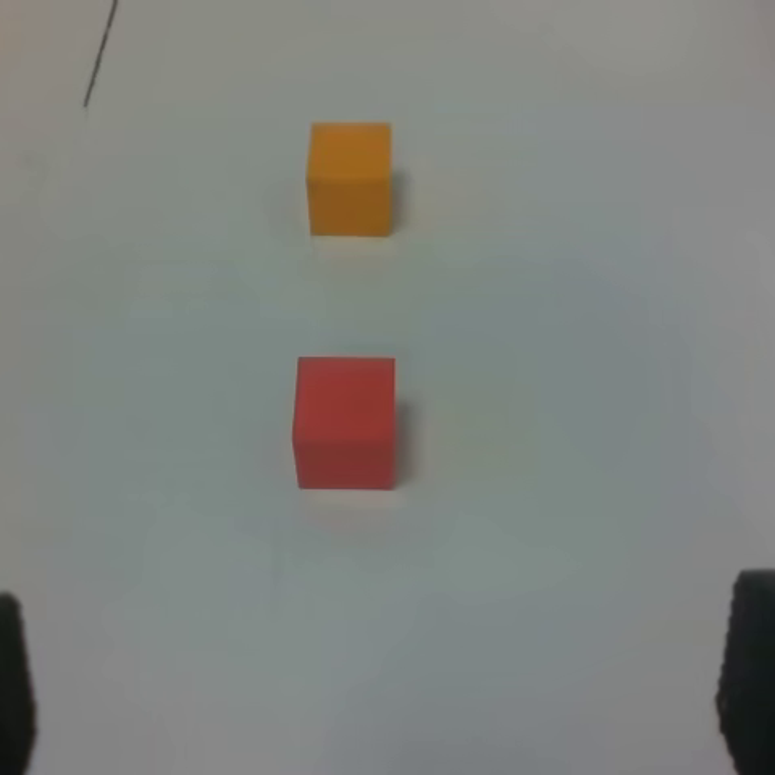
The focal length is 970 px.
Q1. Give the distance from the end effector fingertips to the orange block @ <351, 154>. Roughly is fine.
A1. approx. 16 in

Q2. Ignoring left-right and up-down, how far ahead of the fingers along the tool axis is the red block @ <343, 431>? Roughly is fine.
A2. approx. 10 in

